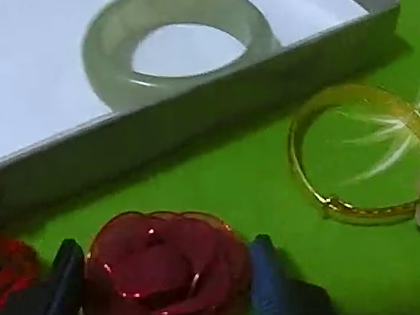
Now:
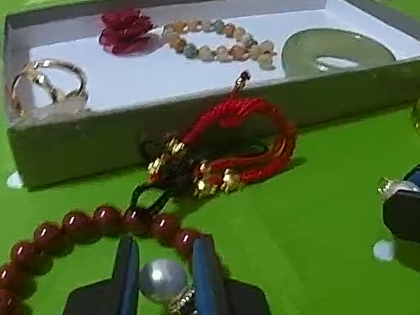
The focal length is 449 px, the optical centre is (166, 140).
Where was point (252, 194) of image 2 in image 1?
out of view
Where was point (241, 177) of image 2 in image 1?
out of view
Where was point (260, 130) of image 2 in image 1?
[5, 222]
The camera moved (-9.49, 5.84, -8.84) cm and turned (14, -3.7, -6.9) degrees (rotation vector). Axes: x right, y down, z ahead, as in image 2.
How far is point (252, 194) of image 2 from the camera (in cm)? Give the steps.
Match in image 1: out of view, so can't triangulate
Estimated depth ≈ 19.1 cm
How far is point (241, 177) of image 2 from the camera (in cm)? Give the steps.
Match in image 1: out of view, so can't triangulate
Estimated depth ≈ 19.5 cm
